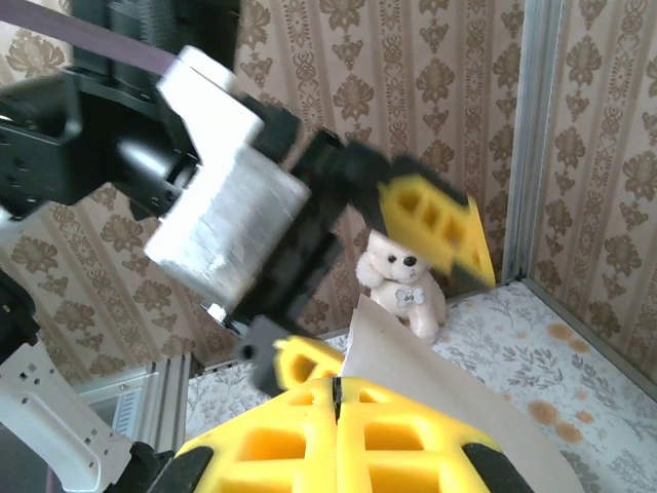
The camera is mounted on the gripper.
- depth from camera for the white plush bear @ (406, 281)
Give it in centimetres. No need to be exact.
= 70
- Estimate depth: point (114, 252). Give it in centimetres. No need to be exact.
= 68
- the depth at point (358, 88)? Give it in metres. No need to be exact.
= 0.64
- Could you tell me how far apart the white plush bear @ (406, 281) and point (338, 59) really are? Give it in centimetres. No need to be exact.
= 38
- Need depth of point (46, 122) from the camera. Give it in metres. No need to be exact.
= 0.19
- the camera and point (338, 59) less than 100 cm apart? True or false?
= true
